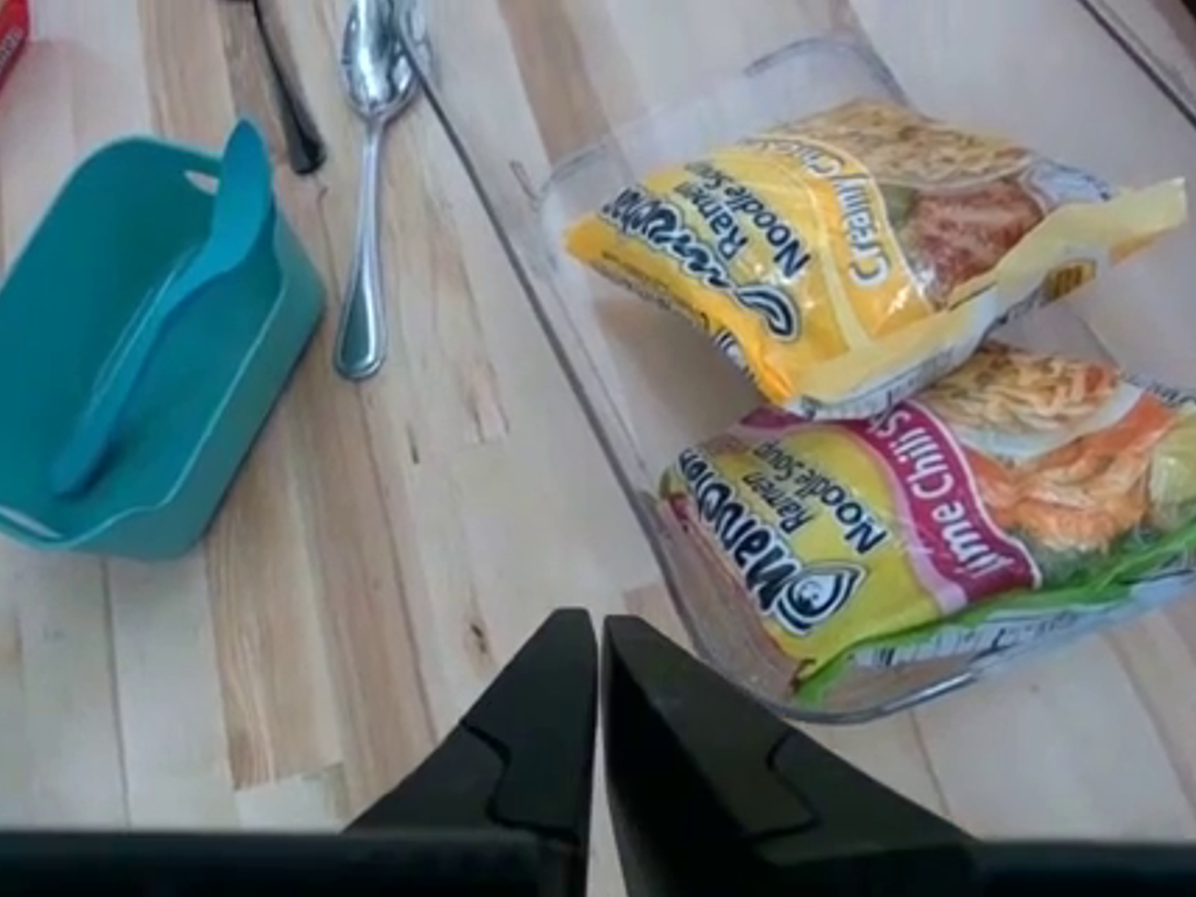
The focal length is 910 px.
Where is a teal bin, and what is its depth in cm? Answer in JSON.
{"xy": [127, 224], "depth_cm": 37.5}
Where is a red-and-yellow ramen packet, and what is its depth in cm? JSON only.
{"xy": [915, 535], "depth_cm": 20.2}
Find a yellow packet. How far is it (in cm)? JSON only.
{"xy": [870, 230], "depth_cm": 23.6}
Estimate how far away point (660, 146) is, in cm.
35.6
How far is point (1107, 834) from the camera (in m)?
0.251
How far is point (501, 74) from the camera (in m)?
0.388
